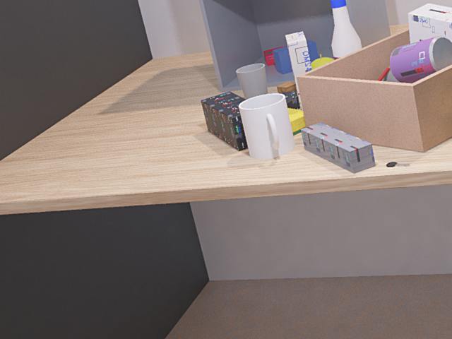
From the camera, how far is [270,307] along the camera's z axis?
2.910m

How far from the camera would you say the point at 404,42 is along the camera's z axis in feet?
6.512

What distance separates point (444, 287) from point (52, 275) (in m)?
1.165

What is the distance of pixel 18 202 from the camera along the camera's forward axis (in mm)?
1892

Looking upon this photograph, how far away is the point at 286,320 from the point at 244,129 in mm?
1093

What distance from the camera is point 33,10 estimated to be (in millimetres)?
2376

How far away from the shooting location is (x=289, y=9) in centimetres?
250.1

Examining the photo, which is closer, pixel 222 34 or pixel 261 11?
pixel 222 34

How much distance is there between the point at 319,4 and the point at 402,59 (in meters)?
0.728

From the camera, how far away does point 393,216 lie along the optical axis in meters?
2.849

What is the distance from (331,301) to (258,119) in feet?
4.017

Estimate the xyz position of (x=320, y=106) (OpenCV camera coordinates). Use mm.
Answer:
(181, -120, 1807)

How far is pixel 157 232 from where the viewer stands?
2.882 metres

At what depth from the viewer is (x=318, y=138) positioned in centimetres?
170.9

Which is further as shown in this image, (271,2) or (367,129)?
(271,2)

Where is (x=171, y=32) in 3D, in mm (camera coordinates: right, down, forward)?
(-165, -418, 2878)

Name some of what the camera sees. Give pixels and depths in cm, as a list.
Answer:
- cup (253,80): 206.1 cm
- box (338,147): 164.0 cm

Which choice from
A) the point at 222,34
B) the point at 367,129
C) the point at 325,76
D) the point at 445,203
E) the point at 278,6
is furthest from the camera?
the point at 445,203
